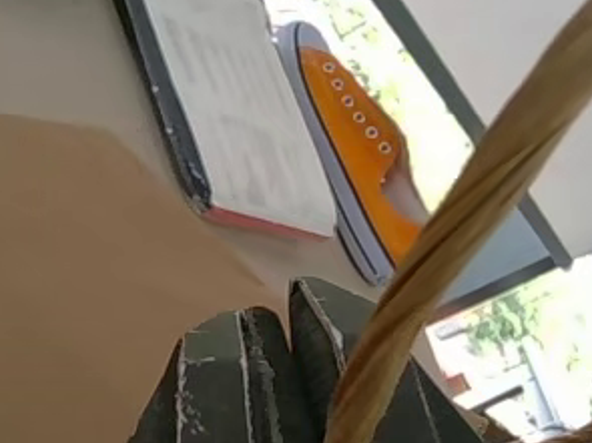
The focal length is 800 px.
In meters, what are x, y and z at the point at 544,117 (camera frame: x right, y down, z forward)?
(0.016, -0.007, 0.055)

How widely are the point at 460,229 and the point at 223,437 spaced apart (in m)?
0.03

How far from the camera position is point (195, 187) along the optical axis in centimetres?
45.6

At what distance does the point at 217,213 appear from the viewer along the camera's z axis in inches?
18.13

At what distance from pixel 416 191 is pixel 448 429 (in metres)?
0.67

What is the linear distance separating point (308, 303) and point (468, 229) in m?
0.03

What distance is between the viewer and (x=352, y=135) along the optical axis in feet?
2.34

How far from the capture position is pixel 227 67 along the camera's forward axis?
550 millimetres

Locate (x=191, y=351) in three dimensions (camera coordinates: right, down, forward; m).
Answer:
(-0.010, 0.013, 0.075)

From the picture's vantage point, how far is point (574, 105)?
2.17 inches

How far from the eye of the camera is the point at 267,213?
50.3 centimetres

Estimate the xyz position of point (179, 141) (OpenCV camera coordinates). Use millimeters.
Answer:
(-69, -47, 466)

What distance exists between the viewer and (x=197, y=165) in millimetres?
460

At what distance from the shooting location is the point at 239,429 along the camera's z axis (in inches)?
2.55

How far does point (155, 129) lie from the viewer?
0.48 meters
